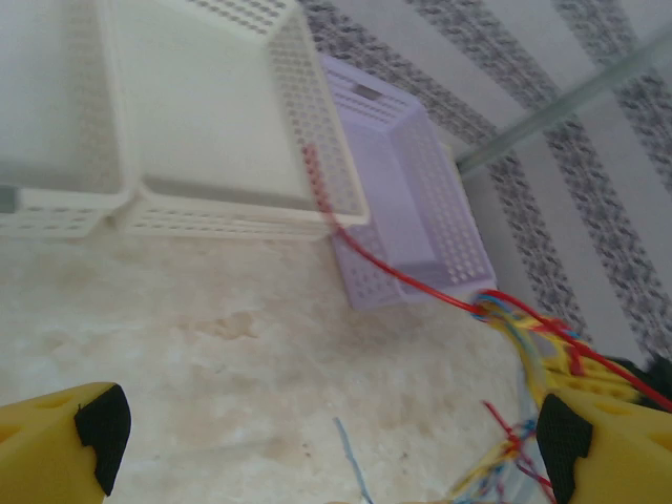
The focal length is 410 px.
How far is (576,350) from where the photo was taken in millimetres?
279

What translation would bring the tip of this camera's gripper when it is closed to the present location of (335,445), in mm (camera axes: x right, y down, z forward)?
(6, 155, 316)

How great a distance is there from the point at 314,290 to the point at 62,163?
0.890ft

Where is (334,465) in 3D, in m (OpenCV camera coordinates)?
(0.005, 0.205, 0.400)

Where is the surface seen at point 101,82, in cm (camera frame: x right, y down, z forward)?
(-17.5, -13.3, 31.4)

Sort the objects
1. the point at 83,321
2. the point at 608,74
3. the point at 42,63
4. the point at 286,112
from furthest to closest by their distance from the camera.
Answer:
the point at 608,74
the point at 286,112
the point at 42,63
the point at 83,321

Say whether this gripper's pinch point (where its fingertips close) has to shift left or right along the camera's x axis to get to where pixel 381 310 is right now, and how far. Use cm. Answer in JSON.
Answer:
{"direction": "right", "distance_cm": 6.8}

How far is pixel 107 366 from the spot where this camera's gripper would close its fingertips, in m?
0.270

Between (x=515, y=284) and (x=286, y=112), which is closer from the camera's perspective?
(x=286, y=112)

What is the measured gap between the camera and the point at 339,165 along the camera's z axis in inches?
19.17

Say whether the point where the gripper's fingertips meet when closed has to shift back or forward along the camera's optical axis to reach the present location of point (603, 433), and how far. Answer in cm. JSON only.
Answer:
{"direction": "back", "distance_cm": 2.2}

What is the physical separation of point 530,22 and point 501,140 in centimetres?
28.7

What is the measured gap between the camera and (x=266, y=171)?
1.621 feet

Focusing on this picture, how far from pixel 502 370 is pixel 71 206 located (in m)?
0.669

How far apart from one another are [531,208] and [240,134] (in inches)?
25.40

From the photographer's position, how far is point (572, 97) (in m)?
0.805

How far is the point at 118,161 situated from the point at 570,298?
795mm

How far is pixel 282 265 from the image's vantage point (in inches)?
18.02

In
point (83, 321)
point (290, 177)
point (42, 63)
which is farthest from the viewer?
point (290, 177)

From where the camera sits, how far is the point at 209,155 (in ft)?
1.459

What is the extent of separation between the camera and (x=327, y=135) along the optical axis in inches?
19.77

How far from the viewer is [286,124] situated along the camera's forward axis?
1.806 ft

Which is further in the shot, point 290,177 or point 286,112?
point 286,112

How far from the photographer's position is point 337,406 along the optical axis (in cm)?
43.1

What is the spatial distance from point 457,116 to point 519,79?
126mm

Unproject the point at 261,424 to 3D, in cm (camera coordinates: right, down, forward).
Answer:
(-6.0, 15.1, 36.6)

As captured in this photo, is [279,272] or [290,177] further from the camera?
[290,177]
